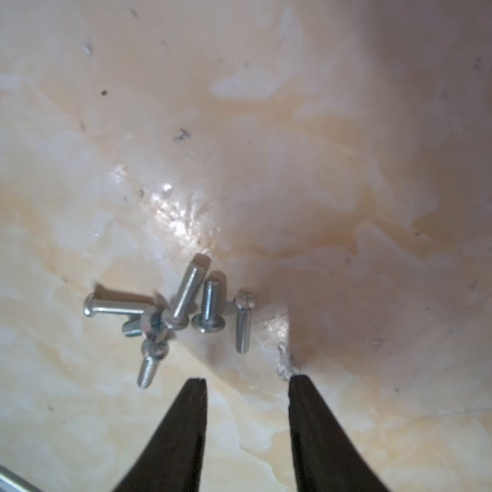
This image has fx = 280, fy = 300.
The horizontal offset in the image from the tool tip to the small screw @ (174, 315) is 2.6 centimeters left.
Looking through the camera, the small screw @ (174, 315) is about 10.1 centimeters away.
